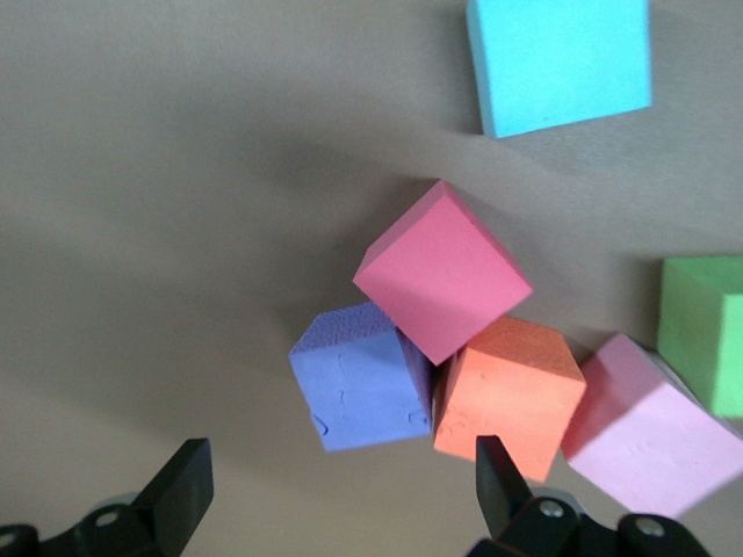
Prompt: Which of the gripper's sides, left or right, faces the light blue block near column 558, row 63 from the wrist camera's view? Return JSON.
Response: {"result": "right"}

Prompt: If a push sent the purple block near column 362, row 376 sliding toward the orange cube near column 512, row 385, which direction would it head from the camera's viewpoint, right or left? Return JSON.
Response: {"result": "right"}

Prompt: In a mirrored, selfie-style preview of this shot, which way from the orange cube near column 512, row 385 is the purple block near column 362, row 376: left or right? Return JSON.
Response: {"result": "right"}

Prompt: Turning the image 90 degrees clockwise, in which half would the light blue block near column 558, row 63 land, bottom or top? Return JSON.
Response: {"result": "bottom"}

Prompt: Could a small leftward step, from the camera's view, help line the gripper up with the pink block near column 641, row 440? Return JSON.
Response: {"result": "no"}

